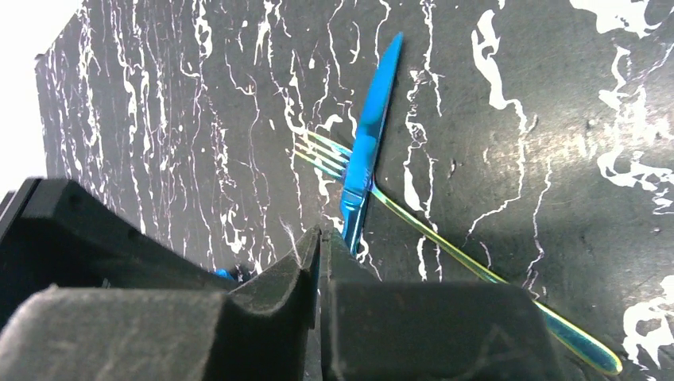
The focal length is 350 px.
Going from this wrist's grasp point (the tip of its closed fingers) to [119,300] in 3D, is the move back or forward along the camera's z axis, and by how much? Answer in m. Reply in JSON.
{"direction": "back", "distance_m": 0.116}

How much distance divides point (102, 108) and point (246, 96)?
0.32 metres

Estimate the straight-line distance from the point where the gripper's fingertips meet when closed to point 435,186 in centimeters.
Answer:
8.7

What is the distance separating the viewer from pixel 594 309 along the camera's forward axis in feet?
0.52

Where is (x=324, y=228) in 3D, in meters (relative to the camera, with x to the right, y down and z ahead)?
(-0.009, 0.026, 0.254)

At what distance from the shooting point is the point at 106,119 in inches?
19.22

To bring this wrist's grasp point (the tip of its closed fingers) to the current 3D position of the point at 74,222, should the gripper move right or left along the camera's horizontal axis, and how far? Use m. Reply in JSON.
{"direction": "left", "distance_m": 0.103}

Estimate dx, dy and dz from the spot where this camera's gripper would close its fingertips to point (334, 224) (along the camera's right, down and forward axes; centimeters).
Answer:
(0.5, 0.4, 9.9)

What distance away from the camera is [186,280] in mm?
183

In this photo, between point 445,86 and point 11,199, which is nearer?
point 11,199

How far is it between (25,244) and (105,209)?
32 mm

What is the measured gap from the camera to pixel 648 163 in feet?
0.48

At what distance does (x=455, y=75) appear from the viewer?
0.631 ft

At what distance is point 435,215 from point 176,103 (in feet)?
1.01

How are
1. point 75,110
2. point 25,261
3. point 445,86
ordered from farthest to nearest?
point 75,110
point 445,86
point 25,261

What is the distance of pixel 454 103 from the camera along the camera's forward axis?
193mm

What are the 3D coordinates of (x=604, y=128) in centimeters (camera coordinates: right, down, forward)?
(12.0, -3.0, 15.3)

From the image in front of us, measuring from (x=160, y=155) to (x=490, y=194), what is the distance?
14.11 inches

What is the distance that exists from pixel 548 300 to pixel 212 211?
0.34 metres

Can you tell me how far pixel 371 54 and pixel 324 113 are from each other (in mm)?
52

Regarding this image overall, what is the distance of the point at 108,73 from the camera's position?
1.559 feet

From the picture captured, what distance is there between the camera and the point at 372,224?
0.23 meters

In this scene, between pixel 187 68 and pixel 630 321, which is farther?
pixel 187 68

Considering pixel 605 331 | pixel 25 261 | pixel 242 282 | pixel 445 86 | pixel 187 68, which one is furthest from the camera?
pixel 187 68

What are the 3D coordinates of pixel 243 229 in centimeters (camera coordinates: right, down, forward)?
(-8.5, 3.2, 31.2)

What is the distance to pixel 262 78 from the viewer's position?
28.6cm

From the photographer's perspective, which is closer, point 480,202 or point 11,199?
point 11,199
